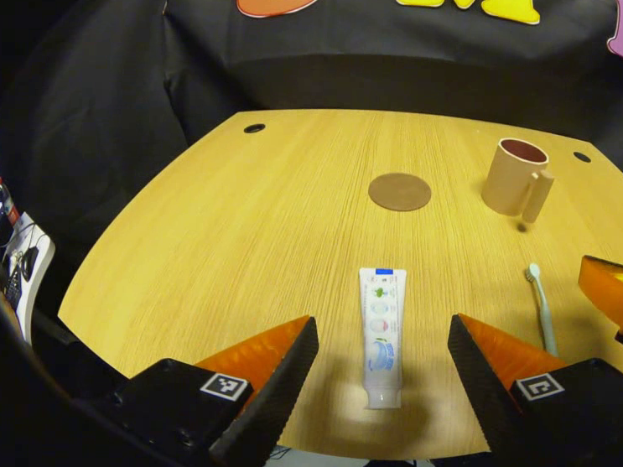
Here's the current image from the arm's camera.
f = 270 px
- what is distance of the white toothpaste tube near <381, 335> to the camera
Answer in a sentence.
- The image puts the white toothpaste tube near <381, 335> at a depth of 20.3 cm.
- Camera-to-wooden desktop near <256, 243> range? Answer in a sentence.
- The wooden desktop near <256, 243> is at a depth of 32.4 cm.
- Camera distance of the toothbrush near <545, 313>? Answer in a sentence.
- In this image, the depth of the toothbrush near <545, 313> is roughly 18.0 cm.
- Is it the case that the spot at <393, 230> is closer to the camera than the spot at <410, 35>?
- Yes.
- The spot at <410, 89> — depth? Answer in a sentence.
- Measured from the camera, the spot at <410, 89> is 50.5 cm away.
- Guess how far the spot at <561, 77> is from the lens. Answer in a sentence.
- Seen from the camera, the spot at <561, 77> lies at a depth of 32.0 cm.
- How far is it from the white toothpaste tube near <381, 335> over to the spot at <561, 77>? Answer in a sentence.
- The distance separating the white toothpaste tube near <381, 335> and the spot at <561, 77> is roughly 74.6 cm.
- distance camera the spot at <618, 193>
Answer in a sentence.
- The distance from the camera to the spot at <618, 193> is 27.0 cm.
